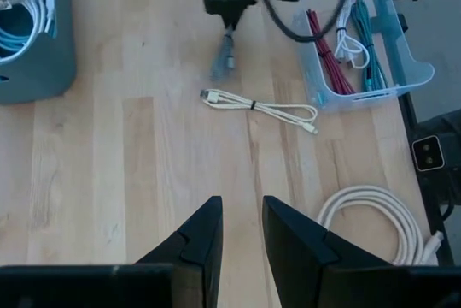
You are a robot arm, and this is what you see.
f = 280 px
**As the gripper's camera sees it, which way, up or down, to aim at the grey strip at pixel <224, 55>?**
Up.

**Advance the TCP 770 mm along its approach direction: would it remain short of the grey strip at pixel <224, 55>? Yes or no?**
No.

